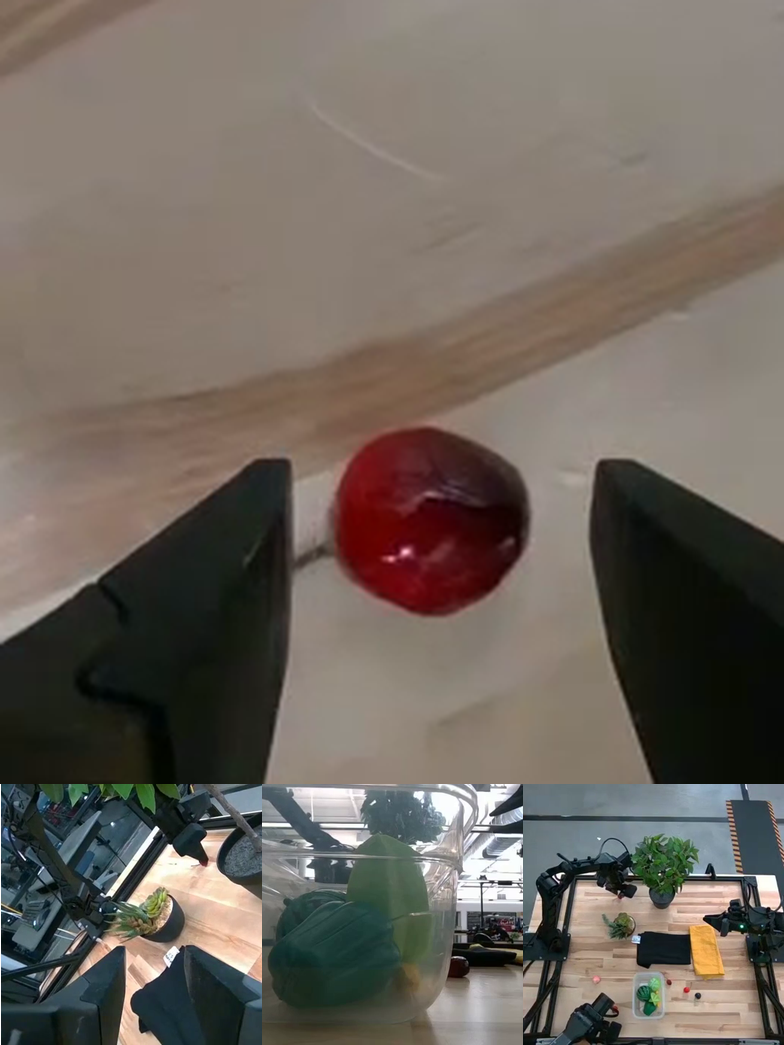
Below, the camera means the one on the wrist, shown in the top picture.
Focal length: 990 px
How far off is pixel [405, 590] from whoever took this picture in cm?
11.5
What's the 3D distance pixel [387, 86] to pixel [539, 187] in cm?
2.2
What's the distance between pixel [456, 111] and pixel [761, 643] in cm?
6.6
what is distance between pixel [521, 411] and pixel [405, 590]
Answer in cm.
2.8
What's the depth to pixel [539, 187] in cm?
11.5
